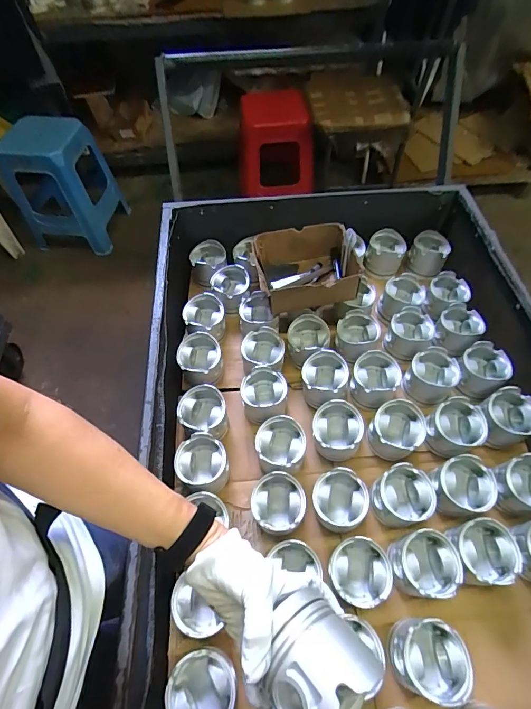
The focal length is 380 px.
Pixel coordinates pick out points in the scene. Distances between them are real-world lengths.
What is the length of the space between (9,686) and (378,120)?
5.964 ft

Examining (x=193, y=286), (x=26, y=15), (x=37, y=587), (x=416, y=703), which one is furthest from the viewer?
(x=26, y=15)

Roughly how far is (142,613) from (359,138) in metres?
1.705

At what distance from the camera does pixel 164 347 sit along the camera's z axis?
69.7 cm

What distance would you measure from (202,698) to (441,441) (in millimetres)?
552

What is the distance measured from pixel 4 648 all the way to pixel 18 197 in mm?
1859

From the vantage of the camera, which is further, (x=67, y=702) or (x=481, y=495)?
(x=481, y=495)

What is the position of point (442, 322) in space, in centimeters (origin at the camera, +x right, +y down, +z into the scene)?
(39.5, -7.1, 84.1)

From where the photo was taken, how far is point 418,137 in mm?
2178

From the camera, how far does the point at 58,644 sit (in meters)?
0.307

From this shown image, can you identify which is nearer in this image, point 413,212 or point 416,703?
point 416,703

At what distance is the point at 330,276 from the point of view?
86.6 cm

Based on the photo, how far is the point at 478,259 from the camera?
998mm

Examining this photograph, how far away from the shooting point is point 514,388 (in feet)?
2.372

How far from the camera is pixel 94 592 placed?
377mm

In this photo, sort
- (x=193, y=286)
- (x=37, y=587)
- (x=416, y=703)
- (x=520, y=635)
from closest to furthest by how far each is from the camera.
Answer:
(x=37, y=587) → (x=416, y=703) → (x=520, y=635) → (x=193, y=286)

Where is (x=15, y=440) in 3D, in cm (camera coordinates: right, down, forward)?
(-19.9, 6.8, 30.0)

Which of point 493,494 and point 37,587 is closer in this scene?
point 37,587

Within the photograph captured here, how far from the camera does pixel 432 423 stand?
71.5cm

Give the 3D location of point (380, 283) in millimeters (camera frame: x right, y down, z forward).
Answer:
(303, -186, 995)

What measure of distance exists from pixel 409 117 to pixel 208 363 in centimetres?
142.3

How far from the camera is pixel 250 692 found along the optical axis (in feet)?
1.181

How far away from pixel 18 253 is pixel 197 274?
1.183 meters
